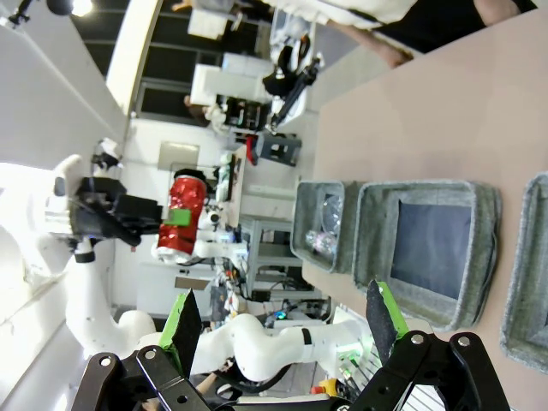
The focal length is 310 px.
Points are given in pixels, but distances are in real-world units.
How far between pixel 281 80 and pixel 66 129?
252.9cm

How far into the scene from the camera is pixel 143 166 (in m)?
5.384

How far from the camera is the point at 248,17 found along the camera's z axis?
11.382 feet

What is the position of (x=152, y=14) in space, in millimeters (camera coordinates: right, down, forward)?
(-2321, -3821, 4889)

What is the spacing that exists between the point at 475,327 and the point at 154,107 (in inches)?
232.82

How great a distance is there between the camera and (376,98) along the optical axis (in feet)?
2.396

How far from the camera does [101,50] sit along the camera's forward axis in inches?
184.39

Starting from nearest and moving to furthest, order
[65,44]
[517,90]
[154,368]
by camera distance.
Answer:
[154,368] < [517,90] < [65,44]

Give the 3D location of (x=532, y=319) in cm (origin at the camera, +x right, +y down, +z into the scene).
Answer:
(35.0, 14.4, 30.1)

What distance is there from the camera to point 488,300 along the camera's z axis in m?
0.385

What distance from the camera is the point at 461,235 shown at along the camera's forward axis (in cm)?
45.2

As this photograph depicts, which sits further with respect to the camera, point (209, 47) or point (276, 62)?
point (209, 47)

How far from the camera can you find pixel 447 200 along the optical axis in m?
0.487

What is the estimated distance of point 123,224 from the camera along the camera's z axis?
1.383ft

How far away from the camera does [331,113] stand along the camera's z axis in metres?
0.966

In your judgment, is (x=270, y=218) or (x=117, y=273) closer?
(x=270, y=218)

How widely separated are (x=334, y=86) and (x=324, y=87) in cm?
21.6

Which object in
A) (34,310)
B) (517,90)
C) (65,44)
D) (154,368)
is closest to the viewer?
(154,368)

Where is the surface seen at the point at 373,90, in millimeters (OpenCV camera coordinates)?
(258, -316, 738)

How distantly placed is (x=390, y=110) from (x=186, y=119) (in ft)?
17.756

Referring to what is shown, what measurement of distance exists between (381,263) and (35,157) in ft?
9.339

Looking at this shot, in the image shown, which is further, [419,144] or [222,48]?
[222,48]

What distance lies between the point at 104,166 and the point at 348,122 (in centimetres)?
65.7
